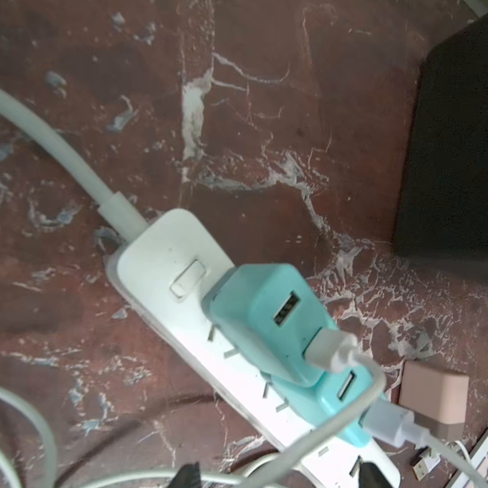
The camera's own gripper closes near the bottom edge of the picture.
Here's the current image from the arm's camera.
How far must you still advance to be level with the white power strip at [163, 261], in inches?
2.5

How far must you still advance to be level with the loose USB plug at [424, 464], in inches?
4.8

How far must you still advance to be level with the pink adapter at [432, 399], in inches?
4.4

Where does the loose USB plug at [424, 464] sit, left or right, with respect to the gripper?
right

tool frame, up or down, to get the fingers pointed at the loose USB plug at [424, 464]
down

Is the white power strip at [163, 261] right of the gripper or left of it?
left

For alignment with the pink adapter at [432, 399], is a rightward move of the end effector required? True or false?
true

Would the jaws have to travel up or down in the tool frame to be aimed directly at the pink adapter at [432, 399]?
down

